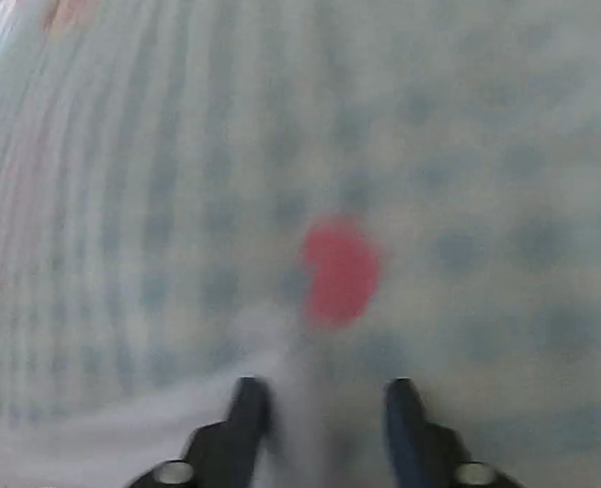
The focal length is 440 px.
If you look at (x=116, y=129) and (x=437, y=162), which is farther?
(x=116, y=129)

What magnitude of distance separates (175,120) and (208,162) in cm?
4.3

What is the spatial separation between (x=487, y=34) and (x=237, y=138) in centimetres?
12.2

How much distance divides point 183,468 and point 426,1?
20.9cm

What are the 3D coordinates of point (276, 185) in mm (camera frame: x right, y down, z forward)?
(-10, -24, 180)

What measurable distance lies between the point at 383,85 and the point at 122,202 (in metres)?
0.144

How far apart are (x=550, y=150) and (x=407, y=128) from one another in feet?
0.181

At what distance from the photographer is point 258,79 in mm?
208

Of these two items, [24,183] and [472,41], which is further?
[24,183]

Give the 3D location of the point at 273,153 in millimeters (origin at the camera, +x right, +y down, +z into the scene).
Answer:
(-12, -39, 187)

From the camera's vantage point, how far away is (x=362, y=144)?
6.66 inches

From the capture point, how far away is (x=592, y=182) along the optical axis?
0.124 meters

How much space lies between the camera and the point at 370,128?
6.70 inches

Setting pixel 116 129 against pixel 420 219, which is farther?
pixel 116 129

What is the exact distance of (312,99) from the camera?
0.618 feet

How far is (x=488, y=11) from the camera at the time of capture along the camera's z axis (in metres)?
0.164

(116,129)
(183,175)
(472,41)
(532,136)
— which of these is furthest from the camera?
(116,129)

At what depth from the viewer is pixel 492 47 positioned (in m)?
0.158

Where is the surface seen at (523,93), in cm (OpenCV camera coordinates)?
(8.4, -6.0, 14.6)

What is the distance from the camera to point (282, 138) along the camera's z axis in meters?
0.188

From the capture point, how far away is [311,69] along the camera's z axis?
0.195m

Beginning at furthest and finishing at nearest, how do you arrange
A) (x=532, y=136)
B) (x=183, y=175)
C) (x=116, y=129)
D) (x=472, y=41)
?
(x=116, y=129)
(x=183, y=175)
(x=472, y=41)
(x=532, y=136)

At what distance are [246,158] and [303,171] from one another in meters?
0.031
